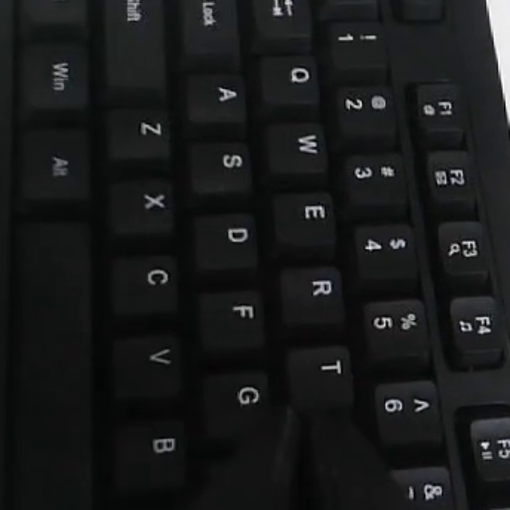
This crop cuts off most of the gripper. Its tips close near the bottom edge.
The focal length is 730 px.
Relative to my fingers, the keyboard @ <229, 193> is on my left.
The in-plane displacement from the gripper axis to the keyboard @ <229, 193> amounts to 0.6 in to the left and 1.4 in up.
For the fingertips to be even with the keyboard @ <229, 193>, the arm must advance 2.8 in.
